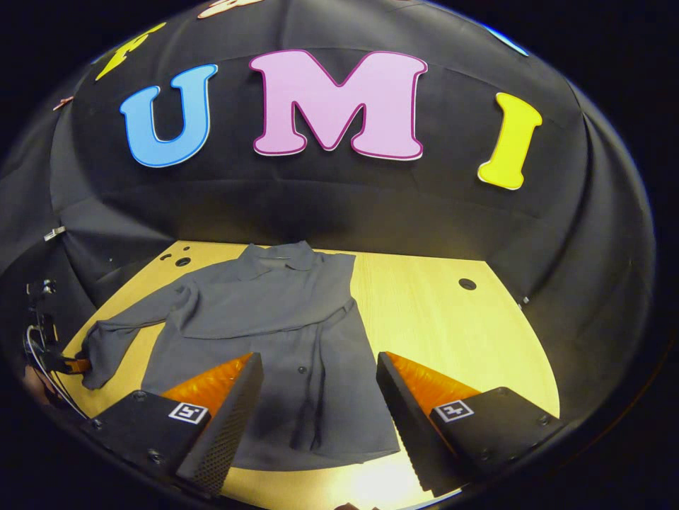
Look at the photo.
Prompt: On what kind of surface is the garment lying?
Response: A light wooden tabletop

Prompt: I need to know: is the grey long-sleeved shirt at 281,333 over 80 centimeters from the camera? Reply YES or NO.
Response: NO

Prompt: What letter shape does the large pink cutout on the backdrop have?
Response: The letter M

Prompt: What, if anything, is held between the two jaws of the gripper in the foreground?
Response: Nothing

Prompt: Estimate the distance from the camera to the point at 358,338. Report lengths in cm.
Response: approx. 39 centimeters

